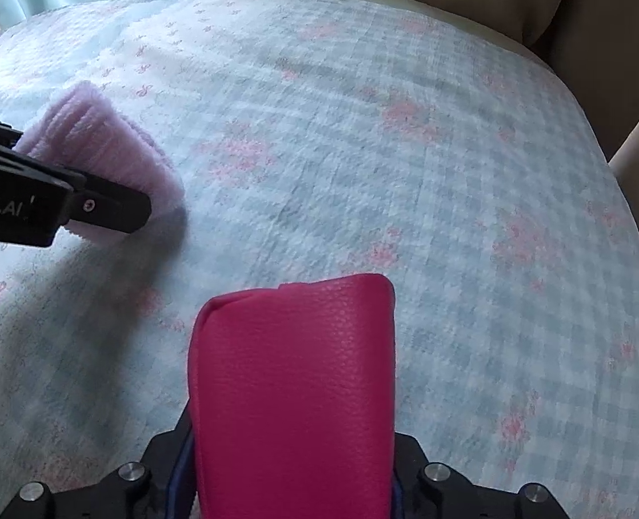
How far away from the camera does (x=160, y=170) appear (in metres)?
0.136

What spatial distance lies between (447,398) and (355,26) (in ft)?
1.153

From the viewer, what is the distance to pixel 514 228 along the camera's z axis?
0.591 feet

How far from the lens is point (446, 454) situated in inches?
4.62

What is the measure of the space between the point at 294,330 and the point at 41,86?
0.397 meters

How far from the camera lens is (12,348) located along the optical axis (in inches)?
4.90

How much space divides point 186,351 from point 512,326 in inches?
5.88

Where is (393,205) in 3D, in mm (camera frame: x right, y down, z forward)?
(39, -29, 179)

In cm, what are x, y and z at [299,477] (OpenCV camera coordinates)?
(-0.4, 5.2, 7.3)

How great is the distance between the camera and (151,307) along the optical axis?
5.58 inches

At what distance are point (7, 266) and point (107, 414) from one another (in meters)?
0.124

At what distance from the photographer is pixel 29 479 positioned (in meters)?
0.093

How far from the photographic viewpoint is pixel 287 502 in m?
0.070

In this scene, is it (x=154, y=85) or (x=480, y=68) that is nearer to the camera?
(x=154, y=85)

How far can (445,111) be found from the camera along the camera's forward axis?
0.765ft

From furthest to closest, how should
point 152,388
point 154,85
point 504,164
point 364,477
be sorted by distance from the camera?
point 154,85 > point 504,164 > point 152,388 > point 364,477

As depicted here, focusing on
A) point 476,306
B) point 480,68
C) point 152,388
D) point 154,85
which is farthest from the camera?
point 480,68

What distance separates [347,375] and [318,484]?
1.12 inches

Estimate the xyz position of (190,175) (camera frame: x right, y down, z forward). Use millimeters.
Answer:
(-70, -49, 183)

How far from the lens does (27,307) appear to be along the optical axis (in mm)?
137

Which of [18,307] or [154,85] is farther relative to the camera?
[154,85]

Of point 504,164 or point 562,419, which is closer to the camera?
point 562,419

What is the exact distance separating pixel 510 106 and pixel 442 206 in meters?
0.166
